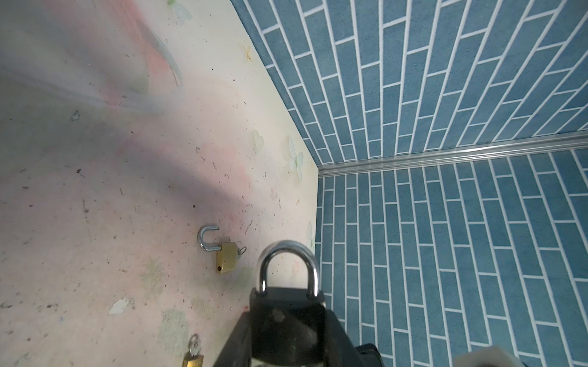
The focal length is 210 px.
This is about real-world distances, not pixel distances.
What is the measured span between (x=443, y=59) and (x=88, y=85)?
540 millimetres

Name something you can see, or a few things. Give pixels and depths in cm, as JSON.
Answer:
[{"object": "padlock", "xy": [287, 321], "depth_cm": 7.8}]

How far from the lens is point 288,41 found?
42.0 cm

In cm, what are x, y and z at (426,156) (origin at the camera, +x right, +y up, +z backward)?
(42.3, 7.5, -68.8)

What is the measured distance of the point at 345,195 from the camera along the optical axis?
2.485ft

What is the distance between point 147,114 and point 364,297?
66.0 cm

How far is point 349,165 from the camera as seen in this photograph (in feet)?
2.522

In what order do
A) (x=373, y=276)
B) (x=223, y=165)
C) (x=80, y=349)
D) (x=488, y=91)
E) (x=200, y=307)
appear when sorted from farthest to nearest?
(x=373, y=276)
(x=488, y=91)
(x=223, y=165)
(x=200, y=307)
(x=80, y=349)

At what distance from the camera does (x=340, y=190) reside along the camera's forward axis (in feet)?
2.532

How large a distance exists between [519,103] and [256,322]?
71.3 centimetres

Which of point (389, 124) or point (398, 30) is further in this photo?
point (389, 124)

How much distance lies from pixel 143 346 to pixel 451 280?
2.248 ft

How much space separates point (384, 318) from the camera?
56.8 centimetres

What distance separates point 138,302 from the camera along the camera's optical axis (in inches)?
6.51

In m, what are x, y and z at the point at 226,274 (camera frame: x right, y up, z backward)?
(-0.092, -0.116, -0.267)

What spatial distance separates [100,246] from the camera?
0.146 meters

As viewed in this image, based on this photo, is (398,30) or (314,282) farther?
(398,30)

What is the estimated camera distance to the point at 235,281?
0.284 metres
